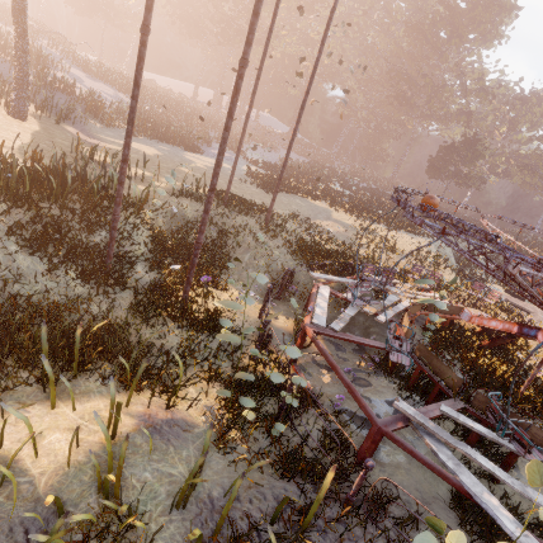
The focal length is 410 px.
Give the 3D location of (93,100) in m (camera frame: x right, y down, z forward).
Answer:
(-11.97, -11.31, 27.73)

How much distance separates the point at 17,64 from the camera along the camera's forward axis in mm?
18572

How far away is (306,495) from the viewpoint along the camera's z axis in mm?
6099

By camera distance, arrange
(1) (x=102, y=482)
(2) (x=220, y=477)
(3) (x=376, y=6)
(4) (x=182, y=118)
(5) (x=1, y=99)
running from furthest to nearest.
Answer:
1. (3) (x=376, y=6)
2. (4) (x=182, y=118)
3. (5) (x=1, y=99)
4. (2) (x=220, y=477)
5. (1) (x=102, y=482)

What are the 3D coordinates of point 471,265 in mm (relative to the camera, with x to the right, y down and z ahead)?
(13552, -273, 28180)

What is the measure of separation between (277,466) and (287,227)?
11792 millimetres

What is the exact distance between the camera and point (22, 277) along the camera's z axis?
870 cm

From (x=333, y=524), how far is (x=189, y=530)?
213 centimetres

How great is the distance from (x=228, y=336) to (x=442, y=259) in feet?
64.0

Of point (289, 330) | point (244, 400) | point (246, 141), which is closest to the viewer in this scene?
point (244, 400)

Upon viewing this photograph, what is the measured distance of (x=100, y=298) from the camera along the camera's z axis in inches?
377

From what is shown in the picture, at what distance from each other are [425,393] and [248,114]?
12.2m

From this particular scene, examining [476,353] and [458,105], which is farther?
[458,105]

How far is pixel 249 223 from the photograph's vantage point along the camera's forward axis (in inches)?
654

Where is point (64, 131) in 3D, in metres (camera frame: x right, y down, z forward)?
(-10.68, -7.12, 21.10)

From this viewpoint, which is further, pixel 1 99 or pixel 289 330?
pixel 1 99

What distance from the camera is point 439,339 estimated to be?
12.8 meters

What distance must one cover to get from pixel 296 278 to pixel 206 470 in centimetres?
874

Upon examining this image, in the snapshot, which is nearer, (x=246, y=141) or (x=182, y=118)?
(x=182, y=118)

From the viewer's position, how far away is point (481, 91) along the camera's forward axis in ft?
178

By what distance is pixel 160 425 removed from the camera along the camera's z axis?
6.34m

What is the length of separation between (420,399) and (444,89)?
5680cm

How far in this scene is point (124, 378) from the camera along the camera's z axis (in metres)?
6.95
